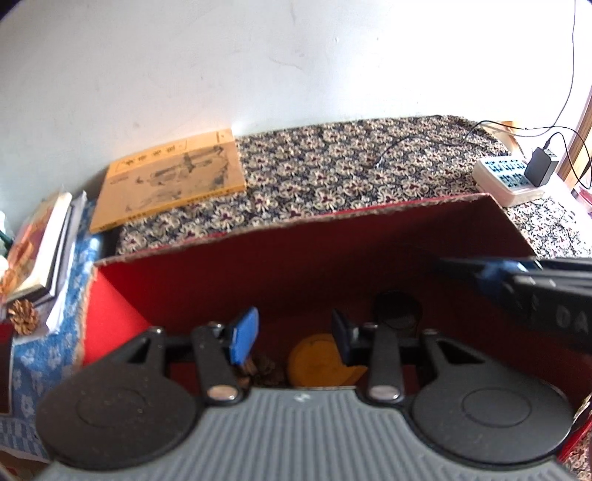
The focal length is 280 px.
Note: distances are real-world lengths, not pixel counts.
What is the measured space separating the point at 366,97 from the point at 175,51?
374 mm

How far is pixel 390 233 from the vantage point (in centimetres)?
18.7

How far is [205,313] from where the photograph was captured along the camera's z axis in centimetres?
20.7

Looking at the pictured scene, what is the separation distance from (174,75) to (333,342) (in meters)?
0.456

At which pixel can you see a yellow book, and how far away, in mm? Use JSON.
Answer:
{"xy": [167, 181], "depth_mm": 374}

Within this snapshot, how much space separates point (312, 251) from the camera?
0.180m

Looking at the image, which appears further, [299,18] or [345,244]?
[299,18]

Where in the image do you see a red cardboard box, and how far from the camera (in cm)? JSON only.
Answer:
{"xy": [222, 281], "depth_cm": 18.2}

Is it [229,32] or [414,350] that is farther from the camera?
[229,32]

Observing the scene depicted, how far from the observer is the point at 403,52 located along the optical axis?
0.425 m

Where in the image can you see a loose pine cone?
[23,321]

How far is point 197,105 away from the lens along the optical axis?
0.411 metres

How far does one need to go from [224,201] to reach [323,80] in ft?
0.970

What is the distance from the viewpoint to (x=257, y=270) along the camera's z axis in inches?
7.14

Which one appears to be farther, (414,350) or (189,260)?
(189,260)

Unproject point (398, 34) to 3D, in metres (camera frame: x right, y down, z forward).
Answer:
(0.182, -0.409, 0.392)

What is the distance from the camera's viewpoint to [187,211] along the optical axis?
13.75 inches

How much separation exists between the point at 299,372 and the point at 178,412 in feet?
0.530

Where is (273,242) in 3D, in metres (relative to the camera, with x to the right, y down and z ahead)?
(-0.018, -0.002, 0.165)

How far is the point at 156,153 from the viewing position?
0.424m
